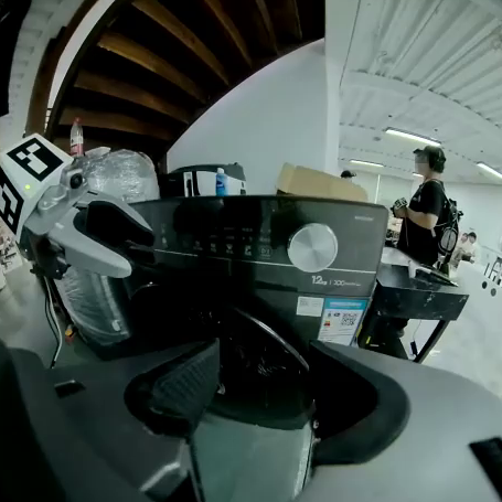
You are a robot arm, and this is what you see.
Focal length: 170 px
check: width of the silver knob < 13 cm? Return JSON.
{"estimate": true}
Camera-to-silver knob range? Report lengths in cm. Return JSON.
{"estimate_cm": 20.6}
